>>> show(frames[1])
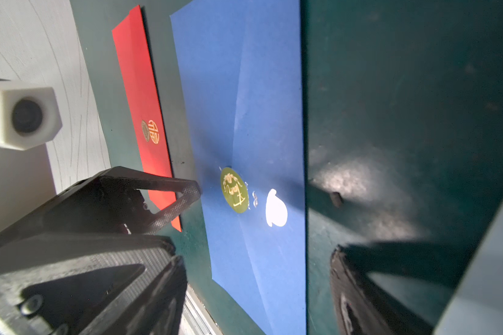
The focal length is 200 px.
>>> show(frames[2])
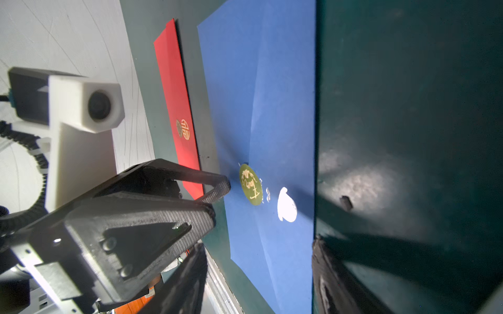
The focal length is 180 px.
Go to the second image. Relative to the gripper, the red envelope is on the left.
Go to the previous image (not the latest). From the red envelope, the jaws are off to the right as seen in the photo.
